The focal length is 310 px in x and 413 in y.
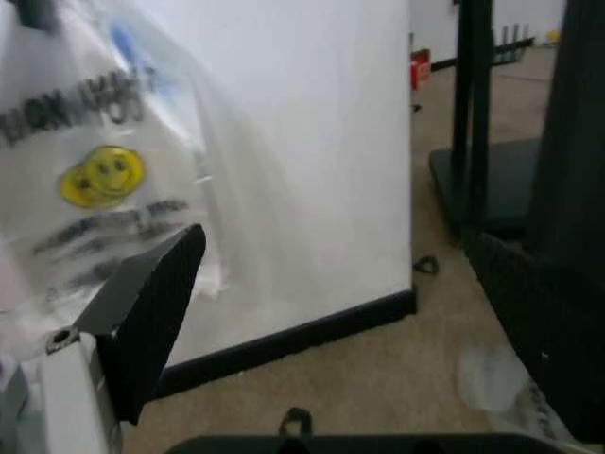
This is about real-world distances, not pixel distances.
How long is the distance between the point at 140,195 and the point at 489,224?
782 millimetres

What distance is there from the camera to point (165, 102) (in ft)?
1.340

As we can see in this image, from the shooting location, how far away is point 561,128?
40.8cm

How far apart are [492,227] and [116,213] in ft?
2.704

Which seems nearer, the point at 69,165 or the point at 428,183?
the point at 69,165

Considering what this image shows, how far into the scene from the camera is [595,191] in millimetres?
380

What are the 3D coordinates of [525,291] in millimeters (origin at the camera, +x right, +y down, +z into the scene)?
(64, 13, 85)

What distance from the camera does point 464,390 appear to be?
1.667 feet

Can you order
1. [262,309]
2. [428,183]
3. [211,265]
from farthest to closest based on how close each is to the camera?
1. [428,183]
2. [262,309]
3. [211,265]

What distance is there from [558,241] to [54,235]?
0.752 meters

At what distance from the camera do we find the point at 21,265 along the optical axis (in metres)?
0.444

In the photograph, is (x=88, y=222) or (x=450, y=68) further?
(x=450, y=68)

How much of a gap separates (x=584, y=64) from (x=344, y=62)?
302 millimetres

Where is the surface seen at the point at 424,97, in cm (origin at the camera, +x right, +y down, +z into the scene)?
(81.6, -64.2, 197.5)

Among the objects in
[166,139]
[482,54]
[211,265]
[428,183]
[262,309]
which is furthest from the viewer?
[428,183]

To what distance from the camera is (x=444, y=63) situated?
2.491 m

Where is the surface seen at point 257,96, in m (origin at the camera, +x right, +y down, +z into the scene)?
(-0.065, -0.158, 0.482)

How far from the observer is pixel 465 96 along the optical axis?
921 mm

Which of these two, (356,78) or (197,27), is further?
(356,78)

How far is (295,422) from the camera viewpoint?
0.545 m

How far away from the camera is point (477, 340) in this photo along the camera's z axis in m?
0.598

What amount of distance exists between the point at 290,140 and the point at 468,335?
0.457 metres

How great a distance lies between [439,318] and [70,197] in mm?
707
